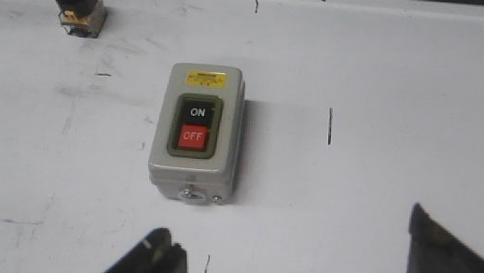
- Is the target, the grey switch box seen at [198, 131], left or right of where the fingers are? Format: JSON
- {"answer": "left"}
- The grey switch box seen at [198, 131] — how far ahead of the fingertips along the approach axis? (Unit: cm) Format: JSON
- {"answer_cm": 20.4}
